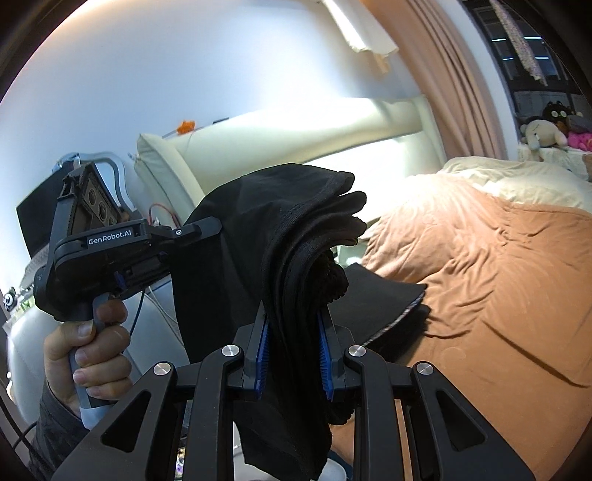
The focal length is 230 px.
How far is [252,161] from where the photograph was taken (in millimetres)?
764

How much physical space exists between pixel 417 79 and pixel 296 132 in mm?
1139

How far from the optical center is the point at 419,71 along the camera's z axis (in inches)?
42.47

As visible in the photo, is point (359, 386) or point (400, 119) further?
point (400, 119)

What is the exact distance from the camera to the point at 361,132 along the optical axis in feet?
3.38

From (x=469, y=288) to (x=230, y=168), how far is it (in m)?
0.77

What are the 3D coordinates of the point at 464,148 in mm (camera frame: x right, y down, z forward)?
(1125, -625, 1131)

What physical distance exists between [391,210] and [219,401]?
0.68m

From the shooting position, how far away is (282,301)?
93 mm

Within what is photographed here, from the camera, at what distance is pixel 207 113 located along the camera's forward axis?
79.3 centimetres

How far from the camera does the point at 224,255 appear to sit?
0.514 feet

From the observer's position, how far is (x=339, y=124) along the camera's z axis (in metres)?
0.95

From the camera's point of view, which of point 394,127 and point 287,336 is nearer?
point 287,336

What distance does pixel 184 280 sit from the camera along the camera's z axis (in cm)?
16.2

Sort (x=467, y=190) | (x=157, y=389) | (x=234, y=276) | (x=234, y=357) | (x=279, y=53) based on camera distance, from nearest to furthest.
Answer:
(x=157, y=389)
(x=234, y=357)
(x=234, y=276)
(x=467, y=190)
(x=279, y=53)

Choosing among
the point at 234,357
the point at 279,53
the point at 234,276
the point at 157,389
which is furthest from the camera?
the point at 279,53

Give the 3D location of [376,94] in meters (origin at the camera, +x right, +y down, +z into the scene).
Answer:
(0.536, -0.986, 1.240)

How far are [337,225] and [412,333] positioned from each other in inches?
14.22

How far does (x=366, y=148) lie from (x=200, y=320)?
42.76 inches

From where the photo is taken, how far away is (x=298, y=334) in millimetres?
92

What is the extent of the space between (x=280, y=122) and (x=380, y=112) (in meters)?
0.67

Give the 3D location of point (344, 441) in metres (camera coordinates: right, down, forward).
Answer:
(0.068, 0.278, 0.219)

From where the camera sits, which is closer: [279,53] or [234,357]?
[234,357]
